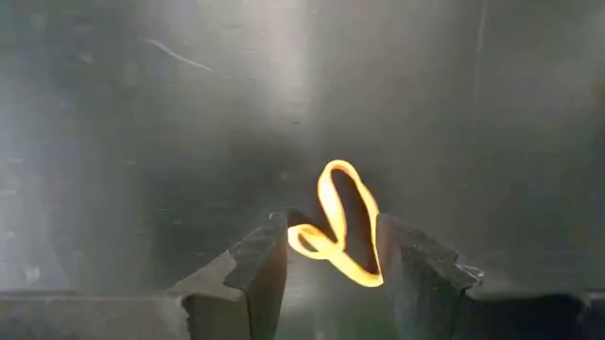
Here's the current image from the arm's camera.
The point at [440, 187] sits 144 millimeters from the camera.
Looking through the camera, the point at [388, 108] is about 137 millimeters away.
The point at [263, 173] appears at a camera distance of 131 millimeters.
